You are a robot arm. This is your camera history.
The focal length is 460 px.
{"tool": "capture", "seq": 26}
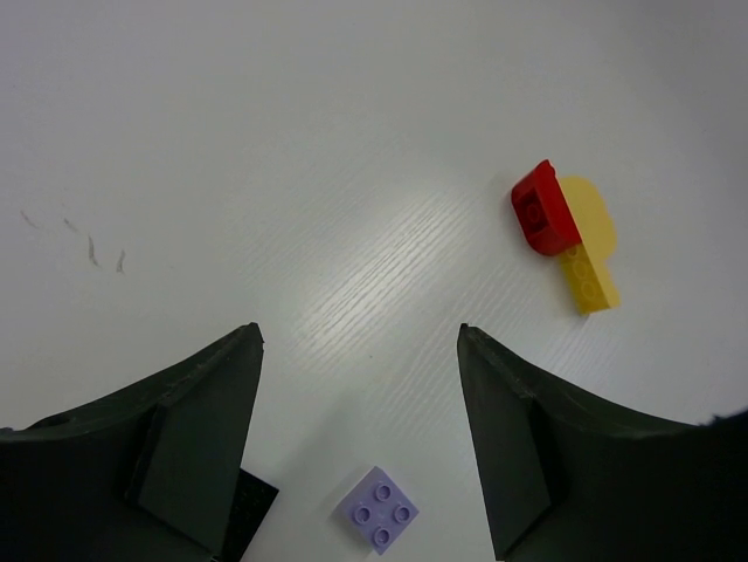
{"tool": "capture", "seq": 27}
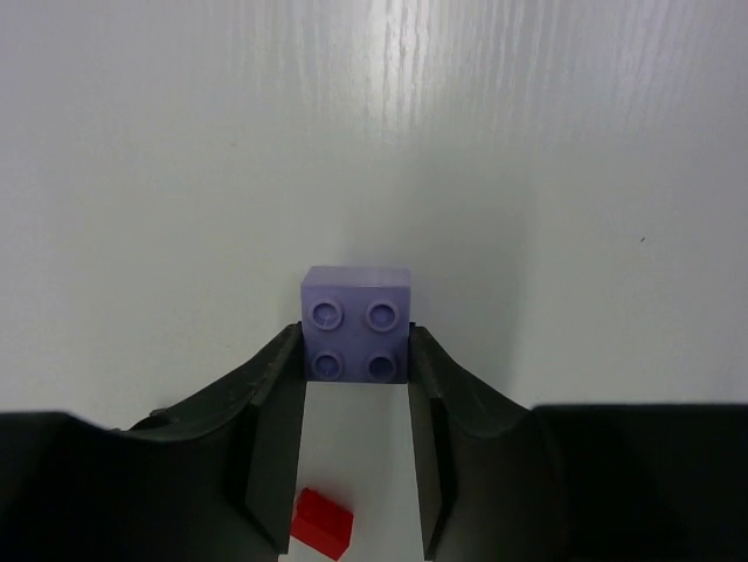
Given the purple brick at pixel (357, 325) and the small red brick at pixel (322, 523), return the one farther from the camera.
small red brick
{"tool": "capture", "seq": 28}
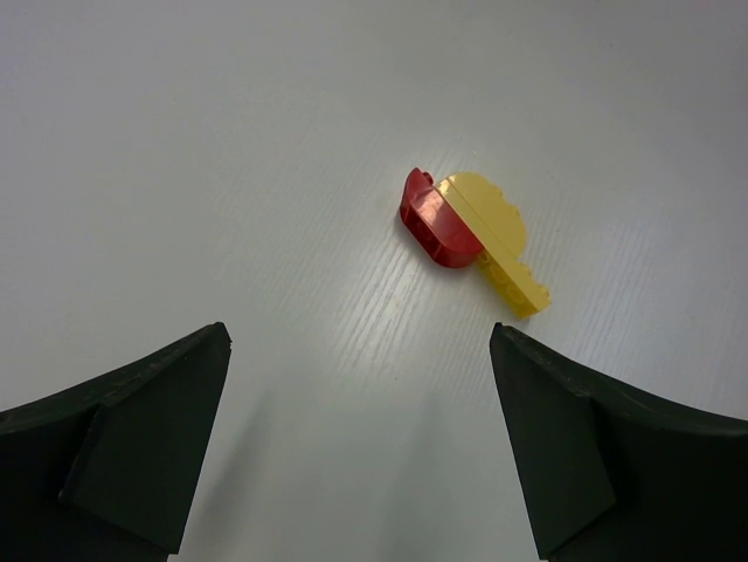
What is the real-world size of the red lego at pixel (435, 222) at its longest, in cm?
6.0
